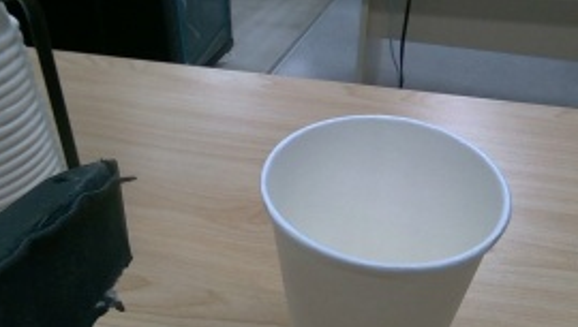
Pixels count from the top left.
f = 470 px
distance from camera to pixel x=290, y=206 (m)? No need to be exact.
0.16 m.

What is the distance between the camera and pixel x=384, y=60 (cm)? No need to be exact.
Pixel x=384, y=60 sits about 163 cm away.

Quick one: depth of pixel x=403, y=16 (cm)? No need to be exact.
Roughly 139 cm.

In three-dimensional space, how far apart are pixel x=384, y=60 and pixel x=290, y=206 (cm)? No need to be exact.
Around 156 cm, point to point.

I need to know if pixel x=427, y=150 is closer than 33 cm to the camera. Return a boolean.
true

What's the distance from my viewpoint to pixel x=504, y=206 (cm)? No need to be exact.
It's 13 cm away.

